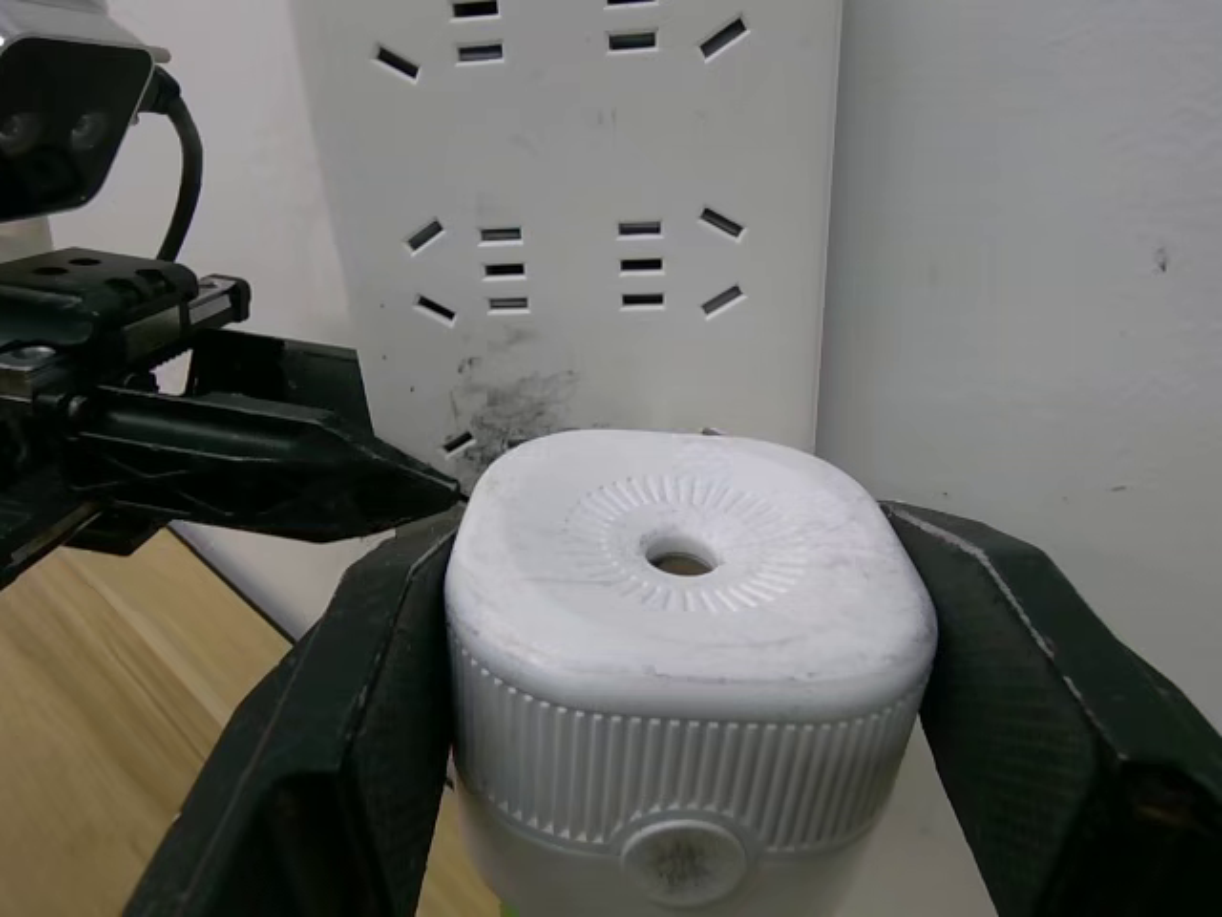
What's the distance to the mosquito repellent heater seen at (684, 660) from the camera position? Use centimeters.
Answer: 6.9 cm, roughly.
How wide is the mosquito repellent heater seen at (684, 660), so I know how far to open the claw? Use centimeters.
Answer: Roughly 5.0 cm.
